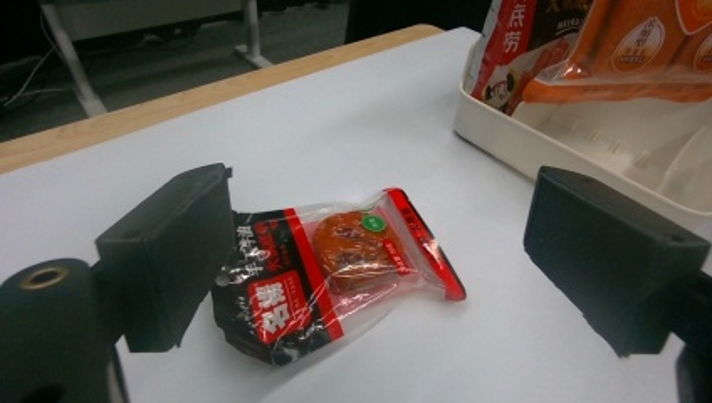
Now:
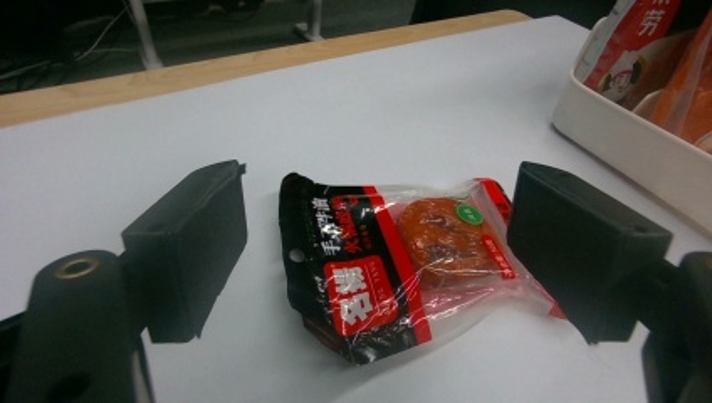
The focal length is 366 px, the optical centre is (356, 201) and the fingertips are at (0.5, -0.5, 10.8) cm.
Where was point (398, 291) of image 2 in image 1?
[311, 298]
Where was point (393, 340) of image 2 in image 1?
[310, 340]
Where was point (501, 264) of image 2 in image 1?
[398, 263]
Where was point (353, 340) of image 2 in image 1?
[274, 345]
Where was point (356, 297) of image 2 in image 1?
[276, 309]
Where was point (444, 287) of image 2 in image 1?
[351, 290]
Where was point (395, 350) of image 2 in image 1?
[313, 348]
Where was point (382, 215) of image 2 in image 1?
[298, 234]
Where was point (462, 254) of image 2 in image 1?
[366, 259]
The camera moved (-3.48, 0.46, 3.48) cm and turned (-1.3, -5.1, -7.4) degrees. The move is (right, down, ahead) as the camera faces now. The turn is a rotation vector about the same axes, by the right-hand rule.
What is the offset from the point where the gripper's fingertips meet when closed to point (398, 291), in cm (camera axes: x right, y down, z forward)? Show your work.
Same point in image 1: (311, 298)
Lens distortion: small
Corrected for the turn = (311, 298) rotated by (1.3, 5.1, 7.4) degrees = (332, 284)
Parallax in x = 332 - 398 = -66 px
Pixels from centre = 332 - 356 = -24 px
Depth = (focal length * move right - pixels from centre * move ahead) / parallax = (366 * (-3.48) - (-24) * 3.48) / (-66) = (-1273.68 - (-83.52)) / (-66) = -1190.16 / (-66) = 18.0 cm
Right of the camera = (x - centre x) * depth / focal length = (398 - 356) * 18.0 / 366 = 2.1 cm
Down from the camera = (y - centre y) * depth / focal length = (291 - 201) * 18.0 / 366 = 4.4 cm
From the fingertips = (right, down, depth) - fingertips = (2.1, 4.4, 18.0) - (0.5, -0.5, 10.8) = (1.6, 4.9, 7.2) cm
Would the fingertips close on that exact spot? no
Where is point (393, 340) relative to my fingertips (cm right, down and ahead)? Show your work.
Same point in image 1: (310, 340)
Lens distortion: small
Corrected for the turn = (310, 340) rotated by (1.3, 5.1, 7.4) degrees = (326, 325)
Parallax in x = 326 - 393 = -67 px
Pixels from centre = 326 - 356 = -30 px
Depth = (focal length * move right - pixels from centre * move ahead) / parallax = (366 * (-3.48) - (-30) * 3.48) / (-67) = (-1273.68 - (-104.4)) / (-67) = -1169.28 / (-67) = 17.5 cm
Right of the camera = (x - centre x) * depth / focal length = (393 - 356) * 17.5 / 366 = 1.8 cm
Down from the camera = (y - centre y) * depth / focal length = (340 - 201) * 17.5 / 366 = 6.6 cm
From the fingertips = (right, down, depth) - fingertips = (1.8, 6.6, 17.5) - (0.5, -0.5, 10.8) = (1.3, 7.1, 6.7) cm
Would the fingertips close on that exact spot? no
